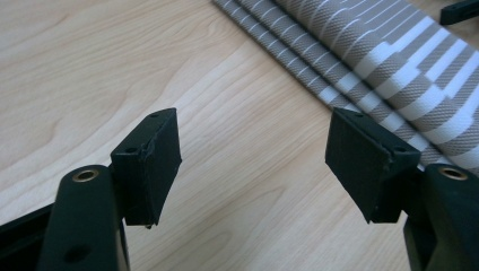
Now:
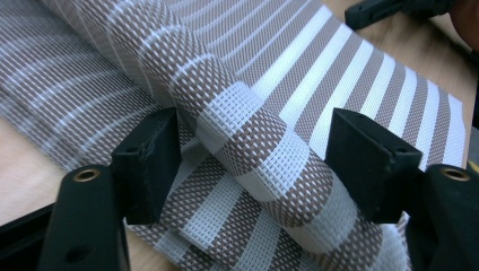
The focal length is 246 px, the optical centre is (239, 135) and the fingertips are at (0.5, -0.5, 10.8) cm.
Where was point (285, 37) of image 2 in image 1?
[400, 31]
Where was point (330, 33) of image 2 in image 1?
[431, 33]
